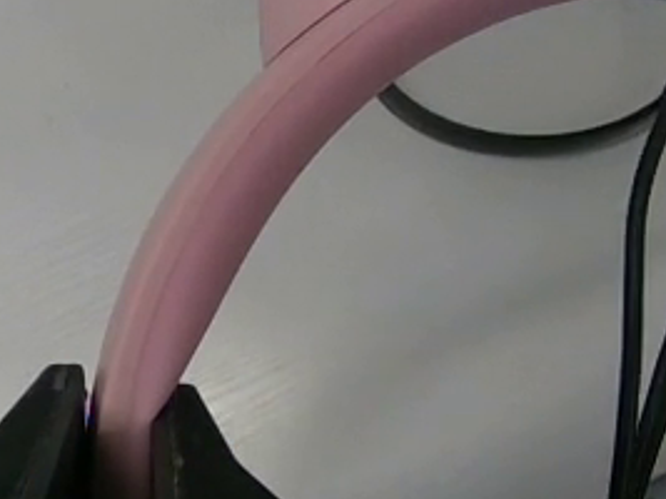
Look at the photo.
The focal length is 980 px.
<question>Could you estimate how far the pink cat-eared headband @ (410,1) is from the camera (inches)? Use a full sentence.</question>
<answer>The z-distance from the camera to the pink cat-eared headband @ (410,1) is 5.3 inches.</answer>
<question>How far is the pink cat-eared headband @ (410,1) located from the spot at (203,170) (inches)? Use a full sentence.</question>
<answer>Between the pink cat-eared headband @ (410,1) and the spot at (203,170), the distance is 1.4 inches.</answer>
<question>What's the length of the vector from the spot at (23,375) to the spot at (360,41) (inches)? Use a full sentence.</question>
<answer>The 3D distance between the spot at (23,375) and the spot at (360,41) comes to 13.1 inches.</answer>
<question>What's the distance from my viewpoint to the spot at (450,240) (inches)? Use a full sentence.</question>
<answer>Relative to the camera, the spot at (450,240) sits at a depth of 17.3 inches.</answer>
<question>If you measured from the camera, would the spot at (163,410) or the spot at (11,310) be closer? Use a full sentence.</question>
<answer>Measured from the camera, the closer of the spot at (163,410) and the spot at (11,310) is the spot at (163,410).</answer>
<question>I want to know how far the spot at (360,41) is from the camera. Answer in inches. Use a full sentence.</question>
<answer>Measured from the camera, the spot at (360,41) is 5.2 inches away.</answer>
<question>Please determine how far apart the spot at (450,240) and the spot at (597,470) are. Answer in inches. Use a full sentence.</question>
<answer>The distance of the spot at (450,240) from the spot at (597,470) is about 4.4 inches.</answer>
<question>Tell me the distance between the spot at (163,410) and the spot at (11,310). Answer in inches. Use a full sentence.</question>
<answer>The straight-line distance between the spot at (163,410) and the spot at (11,310) is 13.0 inches.</answer>
